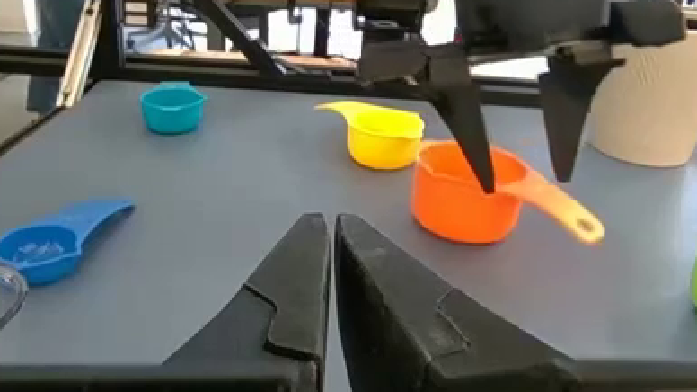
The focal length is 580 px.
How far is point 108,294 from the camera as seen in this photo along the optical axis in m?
0.361

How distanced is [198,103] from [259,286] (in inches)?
22.46

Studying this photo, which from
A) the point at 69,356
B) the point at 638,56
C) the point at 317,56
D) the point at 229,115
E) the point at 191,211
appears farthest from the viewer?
the point at 317,56

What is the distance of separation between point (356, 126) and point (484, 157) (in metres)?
0.215

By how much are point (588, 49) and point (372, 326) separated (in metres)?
0.305

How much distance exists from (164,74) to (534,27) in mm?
580

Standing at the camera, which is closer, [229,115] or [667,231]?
[667,231]

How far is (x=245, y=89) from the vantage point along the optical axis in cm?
78.1

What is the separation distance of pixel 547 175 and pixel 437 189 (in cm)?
20.0

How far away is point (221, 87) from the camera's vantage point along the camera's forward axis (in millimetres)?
784

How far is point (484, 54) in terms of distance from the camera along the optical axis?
0.336 m

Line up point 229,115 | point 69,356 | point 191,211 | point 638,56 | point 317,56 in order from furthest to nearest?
point 317,56, point 229,115, point 638,56, point 191,211, point 69,356

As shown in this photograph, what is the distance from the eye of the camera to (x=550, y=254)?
45.8 cm

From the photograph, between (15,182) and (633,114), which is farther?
(633,114)

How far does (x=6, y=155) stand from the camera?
531 millimetres

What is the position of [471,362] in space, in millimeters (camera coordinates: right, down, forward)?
(12, 17, 63)

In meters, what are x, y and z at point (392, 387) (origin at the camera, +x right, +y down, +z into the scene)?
(0.005, 0.024, 0.076)

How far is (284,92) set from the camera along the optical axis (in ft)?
2.540

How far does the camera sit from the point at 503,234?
0.463m

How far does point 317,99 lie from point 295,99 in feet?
0.092

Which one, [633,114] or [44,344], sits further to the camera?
[633,114]

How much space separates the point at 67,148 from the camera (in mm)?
555

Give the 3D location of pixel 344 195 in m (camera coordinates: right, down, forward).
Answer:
(-0.005, -0.001, 0.517)
